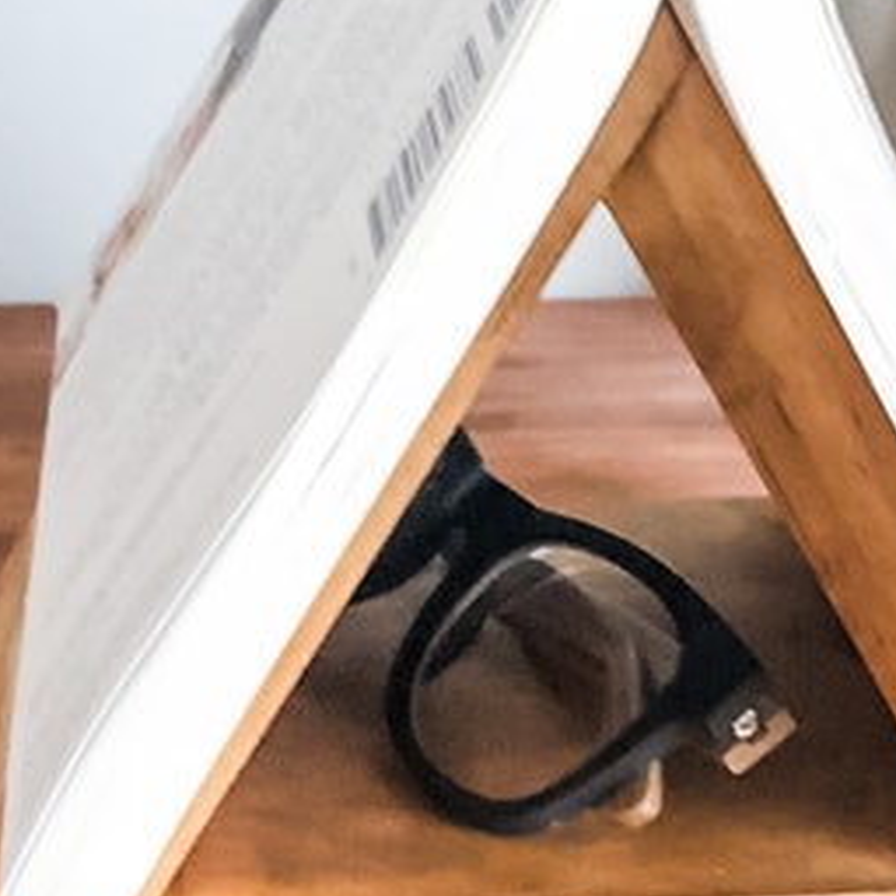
> The black eyeglasses seen at [554, 659] or the open book seen at [439, 222], farther from camera?
The black eyeglasses
